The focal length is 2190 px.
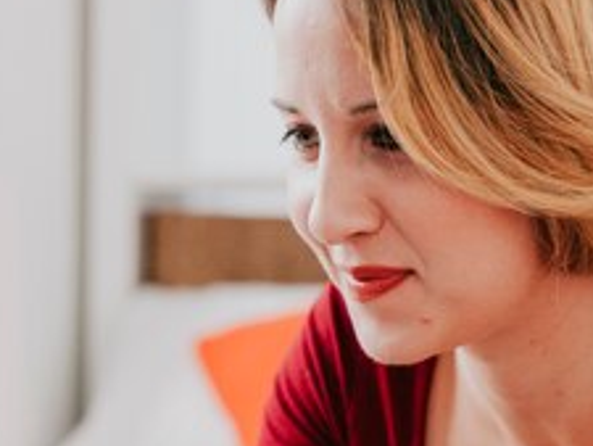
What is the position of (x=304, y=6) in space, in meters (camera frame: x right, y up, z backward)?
(0.00, 0.11, -1.13)

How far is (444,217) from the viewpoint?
1.11 m

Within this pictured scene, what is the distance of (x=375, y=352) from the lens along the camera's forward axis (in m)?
1.14

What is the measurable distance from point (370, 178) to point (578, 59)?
0.39 ft

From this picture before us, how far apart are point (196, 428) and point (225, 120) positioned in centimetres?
53

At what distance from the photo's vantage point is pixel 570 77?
1.10 metres

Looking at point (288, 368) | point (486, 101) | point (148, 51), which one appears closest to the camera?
point (486, 101)

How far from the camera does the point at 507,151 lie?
3.59 ft

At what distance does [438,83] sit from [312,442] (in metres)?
0.34

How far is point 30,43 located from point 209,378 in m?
0.46

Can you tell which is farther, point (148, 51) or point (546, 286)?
point (148, 51)

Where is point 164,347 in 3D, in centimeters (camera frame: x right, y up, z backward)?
(-16, -15, -272)

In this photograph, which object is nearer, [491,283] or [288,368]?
[491,283]

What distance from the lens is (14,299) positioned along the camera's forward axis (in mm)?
2614

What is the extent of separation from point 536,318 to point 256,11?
1.79 meters

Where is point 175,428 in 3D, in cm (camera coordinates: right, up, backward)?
(-14, -24, -261)

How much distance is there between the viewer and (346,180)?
1.10 m

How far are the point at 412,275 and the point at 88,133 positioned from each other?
1768 mm

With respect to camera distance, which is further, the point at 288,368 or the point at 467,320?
the point at 288,368

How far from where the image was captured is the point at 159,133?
2.93 metres

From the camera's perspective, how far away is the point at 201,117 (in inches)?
118

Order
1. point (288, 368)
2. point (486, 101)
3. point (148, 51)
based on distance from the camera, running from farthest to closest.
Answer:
1. point (148, 51)
2. point (288, 368)
3. point (486, 101)

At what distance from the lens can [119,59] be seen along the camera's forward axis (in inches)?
111
